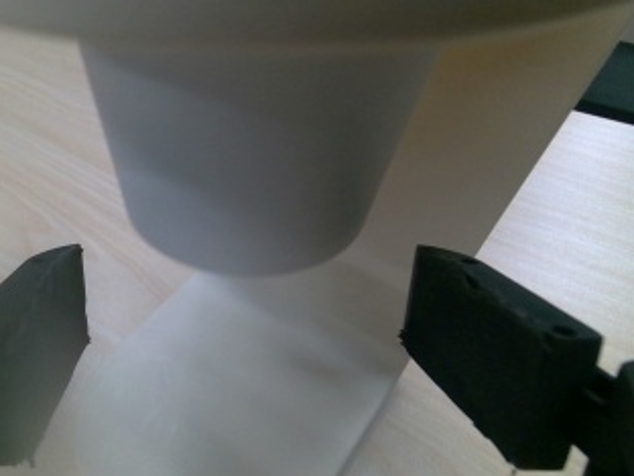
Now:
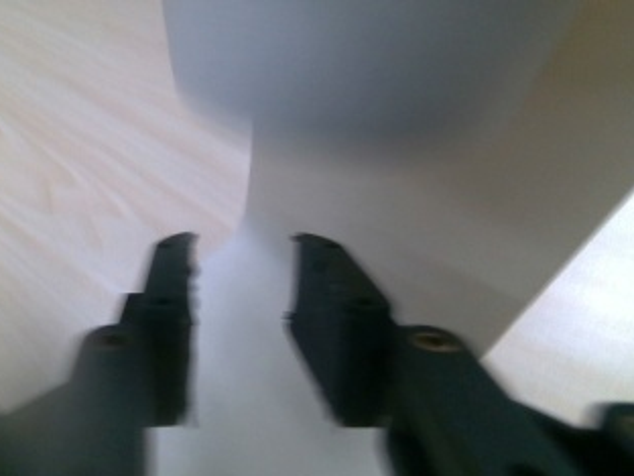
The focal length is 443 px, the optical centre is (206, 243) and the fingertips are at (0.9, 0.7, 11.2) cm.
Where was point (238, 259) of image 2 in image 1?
[202, 294]
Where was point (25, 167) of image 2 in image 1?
[2, 216]
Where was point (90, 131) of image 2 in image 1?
[59, 175]
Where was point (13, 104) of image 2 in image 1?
out of view
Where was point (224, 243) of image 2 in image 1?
[187, 279]
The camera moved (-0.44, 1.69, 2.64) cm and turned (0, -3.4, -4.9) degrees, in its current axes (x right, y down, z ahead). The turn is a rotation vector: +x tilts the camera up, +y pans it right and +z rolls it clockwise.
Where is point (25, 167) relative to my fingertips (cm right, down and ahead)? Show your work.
In image 1: (2, 216)
Lens distortion: small
Without the rotation = (2, 216) rotated by (0, 3.4, 4.9) degrees = (36, 201)
Disparity in y = 201 − 167 = 34 px
Pixels from centre = 201 − 243 = -42 px
Depth = (focal length × move down − pixels from centre × move ahead) ÷ disparity = (443 × 1.69 − (-42) × 2.64) ÷ 34 = (748.67 − (-110.88)) ÷ 34 = 859.55 ÷ 34 = 25.3 cm
Right of the camera = (x − centre x) × depth ÷ focal length = (25 − 206) × 25.3 ÷ 443 = -10.3 cm
Down from the camera = (y − centre y) × depth ÷ focal length = (167 − 243) × 25.3 ÷ 443 = -4.3 cm
Offset = (right, down, depth) − fingertips = (-10.3, -4.3, 25.3) − (0.9, 0.7, 11.2) = (-11.2, -5.0, 14.1) cm
Would the fingertips close on that exact spot? no
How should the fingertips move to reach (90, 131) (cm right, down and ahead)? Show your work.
In image 1: (59, 175)
Lens distortion: small
Without the rotation = (59, 175) rotated by (0, 3.4, 4.9) degrees = (94, 165)
Disparity in y = 165 − 131 = 34 px
Pixels from centre = 165 − 243 = -78 px
Depth = (focal length × move down − pixels from centre × move ahead) ÷ disparity = (443 × 1.69 − (-78) × 2.64) ÷ 34 = (748.67 − (-205.92)) ÷ 34 = 954.59 ÷ 34 = 28.1 cm
Right of the camera = (x − centre x) × depth ÷ focal length = (90 − 206) × 28.1 ÷ 443 = -7.4 cm
Down from the camera = (y − centre y) × depth ÷ focal length = (131 − 243) × 28.1 ÷ 443 = -7.1 cm
Offset = (right, down, depth) − fingertips = (-7.4, -7.1, 28.1) − (0.9, 0.7, 11.2) = (-8.3, -7.8, 16.9) cm
Would the fingertips close on that exact spot? no
